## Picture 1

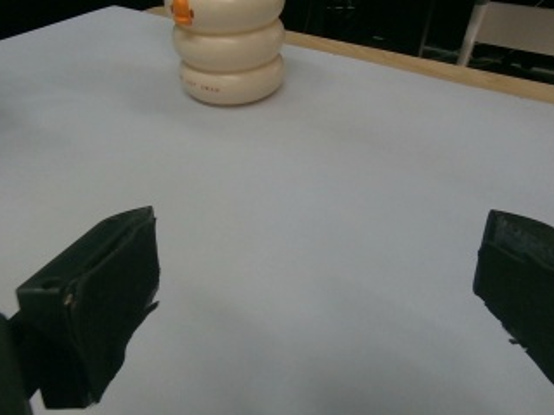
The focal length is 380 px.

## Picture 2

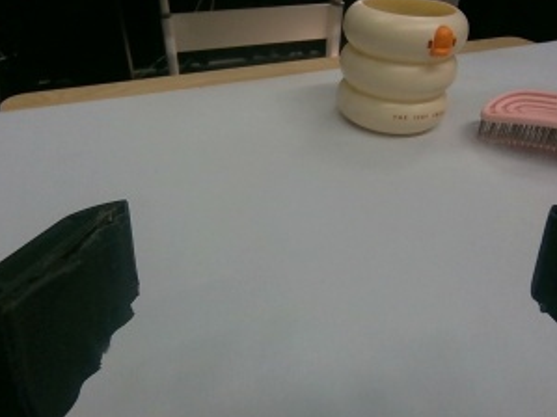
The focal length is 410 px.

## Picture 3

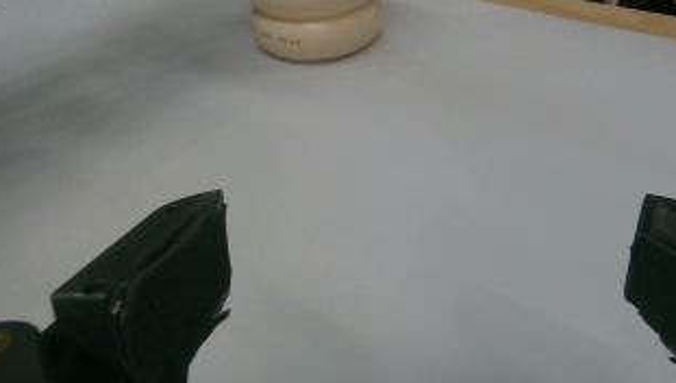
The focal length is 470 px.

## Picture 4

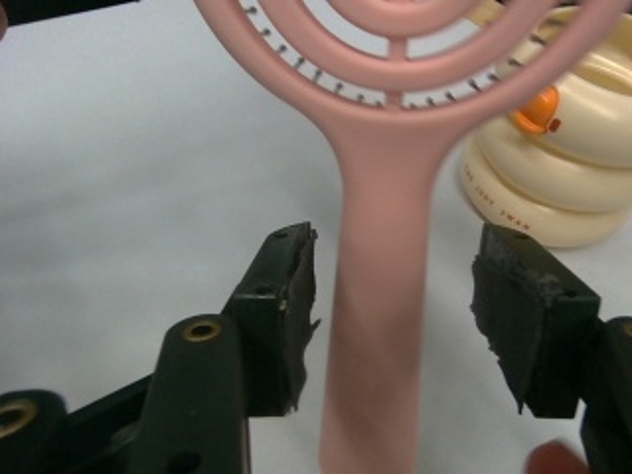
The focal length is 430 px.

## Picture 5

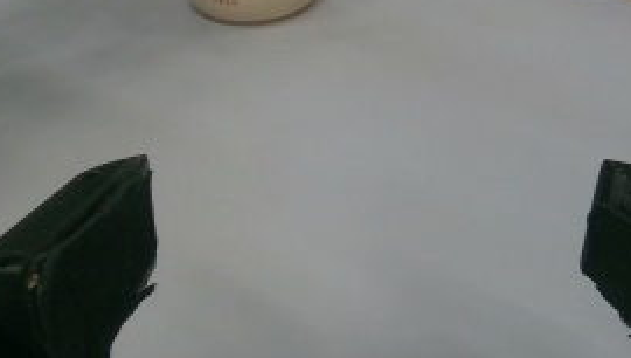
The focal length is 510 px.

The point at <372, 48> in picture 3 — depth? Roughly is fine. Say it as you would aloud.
thirty-six centimetres

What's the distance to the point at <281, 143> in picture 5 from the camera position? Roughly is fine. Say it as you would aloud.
twenty-six centimetres

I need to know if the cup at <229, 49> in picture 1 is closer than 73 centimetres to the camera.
yes

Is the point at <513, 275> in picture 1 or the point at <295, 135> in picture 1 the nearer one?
the point at <513, 275> in picture 1

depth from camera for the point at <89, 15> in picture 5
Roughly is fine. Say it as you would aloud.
thirty-seven centimetres

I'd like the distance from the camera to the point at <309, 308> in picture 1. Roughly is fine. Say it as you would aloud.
nineteen centimetres

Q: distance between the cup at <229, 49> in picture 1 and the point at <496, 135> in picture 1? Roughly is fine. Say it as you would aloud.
twenty-three centimetres

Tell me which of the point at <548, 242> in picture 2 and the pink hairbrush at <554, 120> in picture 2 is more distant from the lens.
the pink hairbrush at <554, 120> in picture 2

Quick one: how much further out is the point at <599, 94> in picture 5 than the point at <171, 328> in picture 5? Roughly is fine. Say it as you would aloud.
nine centimetres

